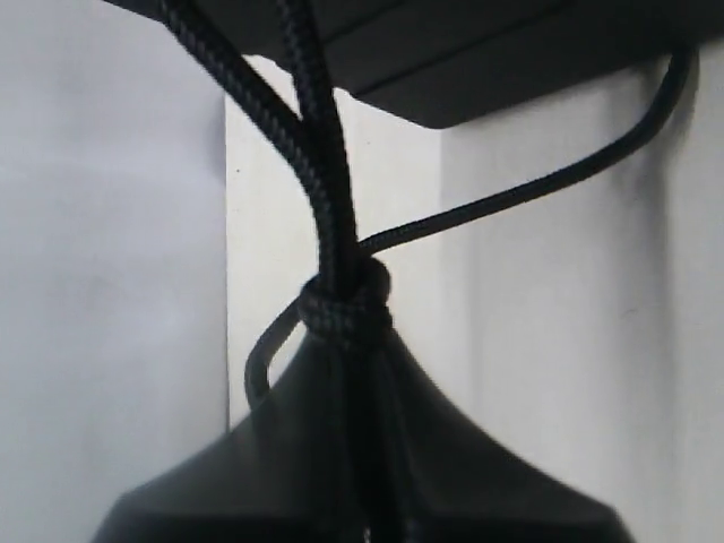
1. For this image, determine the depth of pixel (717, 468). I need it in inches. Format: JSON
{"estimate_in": 7.6}
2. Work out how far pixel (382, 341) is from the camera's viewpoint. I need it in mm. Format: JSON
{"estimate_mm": 107}
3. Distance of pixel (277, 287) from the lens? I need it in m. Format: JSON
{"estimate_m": 0.401}
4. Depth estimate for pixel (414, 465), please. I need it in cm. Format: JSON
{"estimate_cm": 6.5}
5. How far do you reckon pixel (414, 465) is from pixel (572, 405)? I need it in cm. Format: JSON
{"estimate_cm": 19.2}
